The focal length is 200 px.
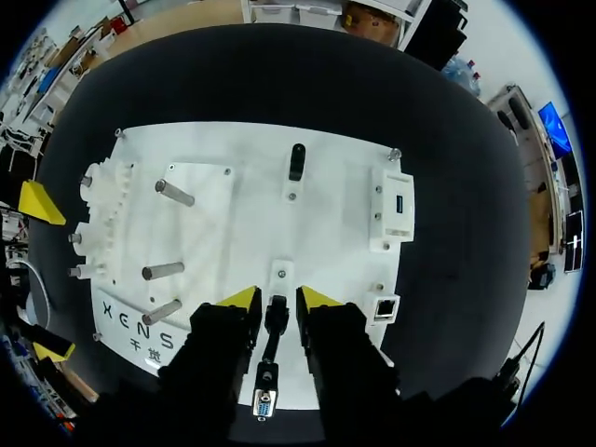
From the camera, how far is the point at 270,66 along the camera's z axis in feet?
0.55

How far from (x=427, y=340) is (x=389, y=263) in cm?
11.1

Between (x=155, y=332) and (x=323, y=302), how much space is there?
0.15m

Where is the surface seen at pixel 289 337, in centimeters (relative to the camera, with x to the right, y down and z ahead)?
(0.1, 8.6, 12.4)

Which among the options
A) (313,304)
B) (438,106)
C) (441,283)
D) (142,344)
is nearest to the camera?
(313,304)

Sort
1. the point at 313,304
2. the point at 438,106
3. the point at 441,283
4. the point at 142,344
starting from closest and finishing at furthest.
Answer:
the point at 313,304, the point at 142,344, the point at 441,283, the point at 438,106

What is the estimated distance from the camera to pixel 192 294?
125 mm

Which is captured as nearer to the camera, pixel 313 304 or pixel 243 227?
pixel 313 304

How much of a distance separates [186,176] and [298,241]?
3.86 inches

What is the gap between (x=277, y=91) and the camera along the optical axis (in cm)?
16.1

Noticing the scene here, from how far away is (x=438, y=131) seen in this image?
16.3 centimetres

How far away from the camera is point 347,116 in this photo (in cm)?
15.8

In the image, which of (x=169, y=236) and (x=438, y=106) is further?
(x=438, y=106)

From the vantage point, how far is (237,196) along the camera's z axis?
0.14m

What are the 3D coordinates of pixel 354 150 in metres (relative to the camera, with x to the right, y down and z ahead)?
(0.053, -0.054, 0.145)

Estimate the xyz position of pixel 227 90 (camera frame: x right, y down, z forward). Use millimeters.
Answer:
(-60, -128, 161)

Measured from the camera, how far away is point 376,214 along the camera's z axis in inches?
5.06

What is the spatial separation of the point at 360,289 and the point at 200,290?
0.12 metres

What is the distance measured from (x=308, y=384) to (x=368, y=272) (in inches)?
4.15

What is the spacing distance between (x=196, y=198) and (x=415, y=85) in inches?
11.19

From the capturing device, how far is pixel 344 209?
0.453ft

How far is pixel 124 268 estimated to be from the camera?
0.13m

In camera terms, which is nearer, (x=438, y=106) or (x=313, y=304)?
(x=313, y=304)
